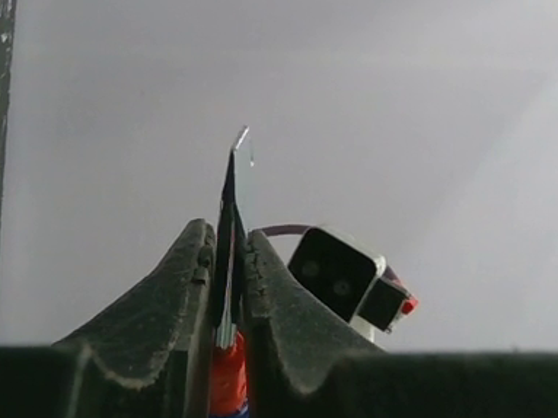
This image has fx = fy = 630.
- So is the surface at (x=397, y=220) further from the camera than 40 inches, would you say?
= No
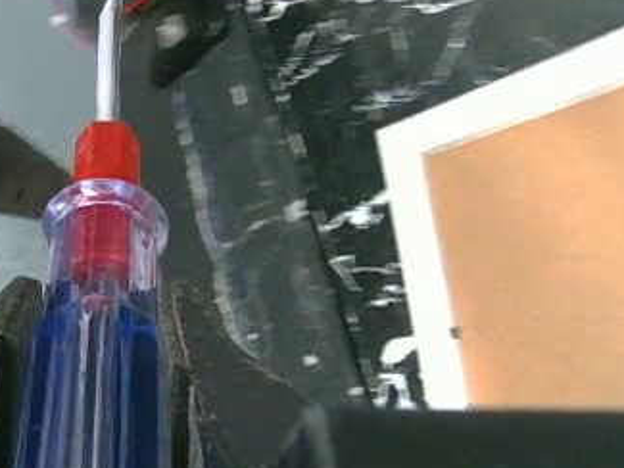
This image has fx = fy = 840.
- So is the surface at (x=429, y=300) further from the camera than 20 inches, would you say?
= No
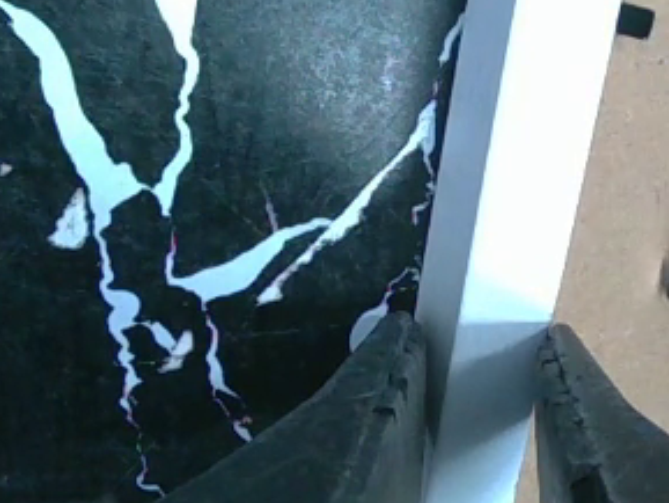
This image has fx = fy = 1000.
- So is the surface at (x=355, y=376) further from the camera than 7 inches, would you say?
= No
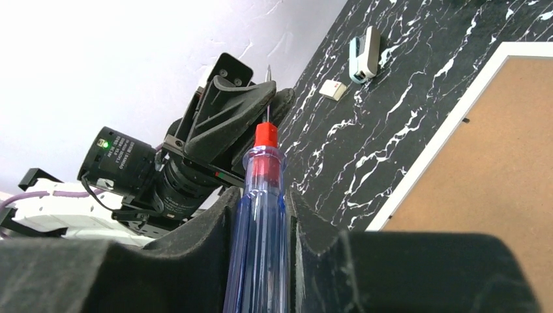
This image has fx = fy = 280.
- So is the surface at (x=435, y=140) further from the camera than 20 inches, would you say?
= No
